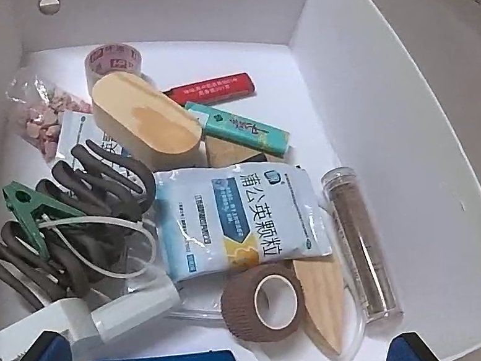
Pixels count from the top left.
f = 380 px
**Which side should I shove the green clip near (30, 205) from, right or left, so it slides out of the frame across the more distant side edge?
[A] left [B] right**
A

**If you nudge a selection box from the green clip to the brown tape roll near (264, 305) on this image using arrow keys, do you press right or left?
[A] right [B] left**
A

